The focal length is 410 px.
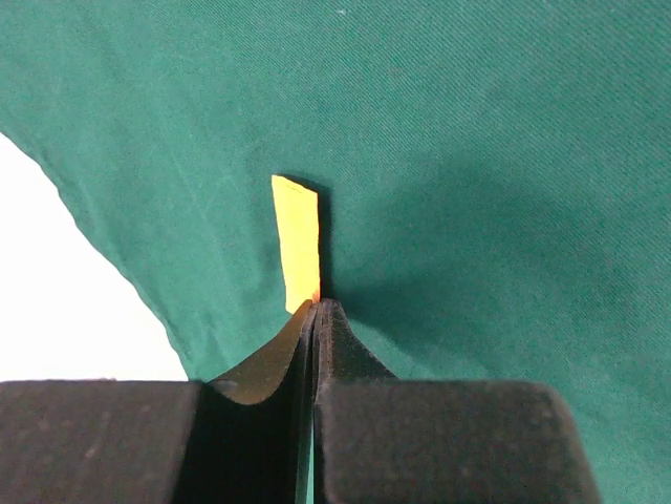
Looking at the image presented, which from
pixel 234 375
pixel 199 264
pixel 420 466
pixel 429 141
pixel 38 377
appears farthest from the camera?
pixel 38 377

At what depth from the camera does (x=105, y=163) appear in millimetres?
183

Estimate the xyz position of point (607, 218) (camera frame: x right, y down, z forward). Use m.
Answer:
(0.061, -0.009, 0.093)

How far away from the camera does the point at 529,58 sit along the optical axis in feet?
0.286

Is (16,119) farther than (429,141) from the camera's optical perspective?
Yes

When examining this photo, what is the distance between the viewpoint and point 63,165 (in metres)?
0.194

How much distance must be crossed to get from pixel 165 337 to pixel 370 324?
6.28 inches

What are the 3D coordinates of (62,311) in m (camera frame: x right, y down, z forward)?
(-0.211, 0.041, 0.309)

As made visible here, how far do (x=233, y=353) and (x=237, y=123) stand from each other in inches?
4.40

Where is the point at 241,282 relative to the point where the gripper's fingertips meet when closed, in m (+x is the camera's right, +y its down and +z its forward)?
(-0.034, -0.008, 0.025)

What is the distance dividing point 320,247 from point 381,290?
2.6 cm

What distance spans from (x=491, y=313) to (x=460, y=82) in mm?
64

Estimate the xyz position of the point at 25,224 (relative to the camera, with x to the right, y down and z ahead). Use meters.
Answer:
(-0.190, -0.020, 0.246)

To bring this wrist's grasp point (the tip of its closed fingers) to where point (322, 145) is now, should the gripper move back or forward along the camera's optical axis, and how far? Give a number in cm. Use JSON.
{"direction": "back", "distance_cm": 2.5}

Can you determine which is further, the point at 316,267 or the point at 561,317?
the point at 316,267

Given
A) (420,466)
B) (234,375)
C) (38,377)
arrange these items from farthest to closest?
(38,377) → (234,375) → (420,466)

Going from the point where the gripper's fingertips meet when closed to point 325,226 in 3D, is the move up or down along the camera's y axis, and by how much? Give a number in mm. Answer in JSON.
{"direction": "up", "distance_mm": 29}

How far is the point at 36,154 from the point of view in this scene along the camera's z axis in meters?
0.197

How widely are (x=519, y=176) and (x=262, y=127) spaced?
3.15 inches

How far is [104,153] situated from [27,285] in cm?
15.3

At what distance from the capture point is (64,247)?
0.275 m

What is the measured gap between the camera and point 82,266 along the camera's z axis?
0.278m

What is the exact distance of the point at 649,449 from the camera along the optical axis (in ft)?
0.364

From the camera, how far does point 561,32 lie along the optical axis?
83 mm

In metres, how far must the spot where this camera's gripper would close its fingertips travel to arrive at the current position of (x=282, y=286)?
0.022

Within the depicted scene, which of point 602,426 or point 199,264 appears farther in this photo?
point 199,264

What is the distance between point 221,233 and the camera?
0.552 ft
